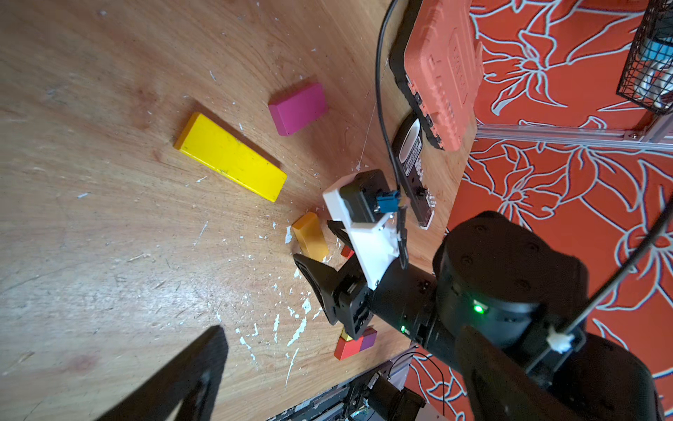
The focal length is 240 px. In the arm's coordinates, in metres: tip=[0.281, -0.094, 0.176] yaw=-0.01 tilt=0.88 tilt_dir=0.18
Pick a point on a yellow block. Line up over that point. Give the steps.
Yellow block: pixel (206, 142)
Spot straight below the gripper: (192, 228)
Offset right in the picture ~ 0.017 m
Offset up in the picture ~ 0.063 m
Picture right, in the arm's axes = (cos(yaw), sin(yaw)) = (cos(-0.01), sin(-0.01)) = (1.000, -0.010)
Picture up, in the arm's axes = (-sin(yaw), cos(yaw)) = (0.010, 1.000)
Move = offset right * picture right + offset up * picture up = 0.017 * (1.000, -0.010) + 0.063 * (0.010, 1.000) = (0.018, 0.063) m
Target = tip + move = (0.281, -0.094) + (0.018, 0.063) = (0.299, -0.031) m
Distance to move = sqrt(0.018**2 + 0.063**2) = 0.066 m
Lined up before moving (within 0.02 m)? 0.066 >= 0.02, so no
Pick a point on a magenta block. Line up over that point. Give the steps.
Magenta block: pixel (298, 110)
Spot straight below the gripper: (192, 228)
Offset right in the picture ~ 0.103 m
Offset up in the picture ~ 0.087 m
Picture right, in the arm's axes = (cos(yaw), sin(yaw)) = (cos(-0.01), sin(-0.01)) = (1.000, -0.010)
Picture up, in the arm's axes = (-sin(yaw), cos(yaw)) = (0.010, 1.000)
Move = offset right * picture right + offset up * picture up = 0.103 * (1.000, -0.010) + 0.087 * (0.010, 1.000) = (0.104, 0.086) m
Target = tip + move = (0.281, -0.094) + (0.104, 0.086) = (0.385, -0.008) m
Distance to move = sqrt(0.104**2 + 0.086**2) = 0.135 m
Lined up before moving (within 0.02 m)? 0.135 >= 0.02, so no
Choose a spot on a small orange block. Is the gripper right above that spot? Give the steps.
Small orange block: pixel (347, 347)
Spot straight below the gripper: (192, 228)
Offset right in the picture ~ 0.189 m
Offset up in the picture ~ -0.268 m
Picture right, in the arm's axes = (cos(yaw), sin(yaw)) = (cos(-0.01), sin(-0.01)) = (1.000, -0.010)
Picture up, in the arm's axes = (-sin(yaw), cos(yaw)) = (0.010, 1.000)
Move = offset right * picture right + offset up * picture up = 0.189 * (1.000, -0.010) + (-0.268) * (0.010, 1.000) = (0.186, -0.270) m
Target = tip + move = (0.281, -0.094) + (0.186, -0.270) = (0.467, -0.364) m
Distance to move = sqrt(0.186**2 + (-0.270)**2) = 0.328 m
Lined up (within 0.02 m)? 0.328 >= 0.02, so no
